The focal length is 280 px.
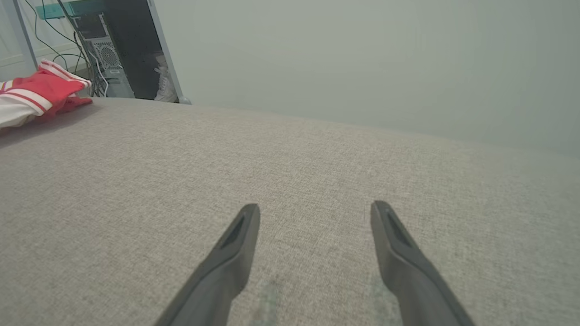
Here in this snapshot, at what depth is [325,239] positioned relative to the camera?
145 millimetres

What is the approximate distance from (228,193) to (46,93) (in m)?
0.283

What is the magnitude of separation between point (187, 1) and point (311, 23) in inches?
11.48

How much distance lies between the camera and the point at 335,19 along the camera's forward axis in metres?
0.488

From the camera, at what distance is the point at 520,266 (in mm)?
122

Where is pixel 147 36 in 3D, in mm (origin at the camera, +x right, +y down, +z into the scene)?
(-547, -487, 1093)

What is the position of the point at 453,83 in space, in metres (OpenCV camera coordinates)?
(0.281, -0.138, 0.453)

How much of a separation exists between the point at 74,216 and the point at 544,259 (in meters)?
0.270

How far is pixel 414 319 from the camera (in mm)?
68

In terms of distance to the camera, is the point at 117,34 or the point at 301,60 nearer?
the point at 301,60

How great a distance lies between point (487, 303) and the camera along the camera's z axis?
108mm

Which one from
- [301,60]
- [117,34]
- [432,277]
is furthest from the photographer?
[117,34]

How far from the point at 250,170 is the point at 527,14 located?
1.496ft

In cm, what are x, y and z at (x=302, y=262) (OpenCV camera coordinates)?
(0.6, 4.8, 13.4)

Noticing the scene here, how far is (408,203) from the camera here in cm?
16.6

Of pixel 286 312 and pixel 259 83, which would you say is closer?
pixel 286 312

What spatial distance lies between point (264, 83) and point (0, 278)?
54.9cm

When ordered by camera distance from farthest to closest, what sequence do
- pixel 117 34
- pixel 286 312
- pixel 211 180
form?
pixel 117 34 > pixel 211 180 > pixel 286 312

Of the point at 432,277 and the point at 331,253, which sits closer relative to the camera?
the point at 432,277

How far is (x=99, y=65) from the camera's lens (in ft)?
3.613

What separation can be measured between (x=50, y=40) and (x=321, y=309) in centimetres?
195.8

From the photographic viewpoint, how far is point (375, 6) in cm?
44.9

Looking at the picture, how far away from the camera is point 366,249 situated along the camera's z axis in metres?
0.138
